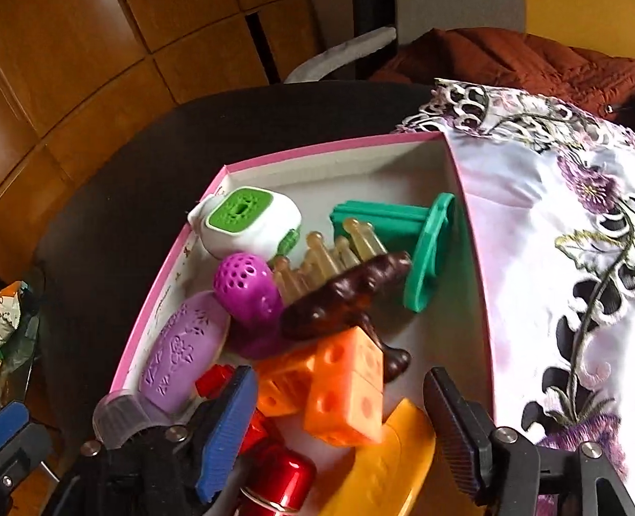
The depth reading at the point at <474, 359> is 111 mm.
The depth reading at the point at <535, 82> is 376 mm.
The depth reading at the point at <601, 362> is 104 mm.
